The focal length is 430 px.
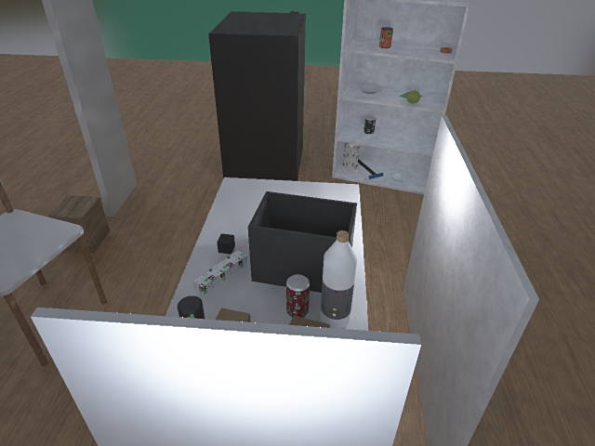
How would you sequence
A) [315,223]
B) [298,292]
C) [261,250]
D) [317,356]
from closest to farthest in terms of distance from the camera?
[317,356] → [298,292] → [261,250] → [315,223]

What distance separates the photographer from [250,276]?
1.42 metres

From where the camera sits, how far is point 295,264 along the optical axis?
131.5cm

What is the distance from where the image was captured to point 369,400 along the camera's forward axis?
75.6cm

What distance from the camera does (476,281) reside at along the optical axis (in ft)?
3.98

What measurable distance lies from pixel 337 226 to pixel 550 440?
1.17m

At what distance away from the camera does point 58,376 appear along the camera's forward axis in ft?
5.97

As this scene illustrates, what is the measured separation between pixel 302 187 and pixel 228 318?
80.3 cm

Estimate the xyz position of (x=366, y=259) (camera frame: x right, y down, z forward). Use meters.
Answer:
(0.390, 0.207, 2.443)

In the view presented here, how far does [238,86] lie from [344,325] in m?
1.86

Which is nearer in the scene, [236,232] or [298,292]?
[298,292]

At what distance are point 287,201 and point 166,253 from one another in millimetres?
1289

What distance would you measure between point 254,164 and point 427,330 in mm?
1688

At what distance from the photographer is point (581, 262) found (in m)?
2.45

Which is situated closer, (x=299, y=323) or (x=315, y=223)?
(x=299, y=323)

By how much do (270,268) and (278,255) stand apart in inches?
2.42

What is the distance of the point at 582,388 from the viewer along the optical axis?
1805mm

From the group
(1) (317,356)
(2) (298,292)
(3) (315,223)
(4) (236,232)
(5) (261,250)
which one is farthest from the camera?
(4) (236,232)

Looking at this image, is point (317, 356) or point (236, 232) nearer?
point (317, 356)

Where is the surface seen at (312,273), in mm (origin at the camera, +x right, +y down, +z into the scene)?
(47, 154, 1322)

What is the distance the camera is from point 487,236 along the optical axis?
1152mm

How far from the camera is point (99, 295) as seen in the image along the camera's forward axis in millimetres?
2109

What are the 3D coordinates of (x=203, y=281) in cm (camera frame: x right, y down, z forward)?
(-29.2, 17.9, 134.1)
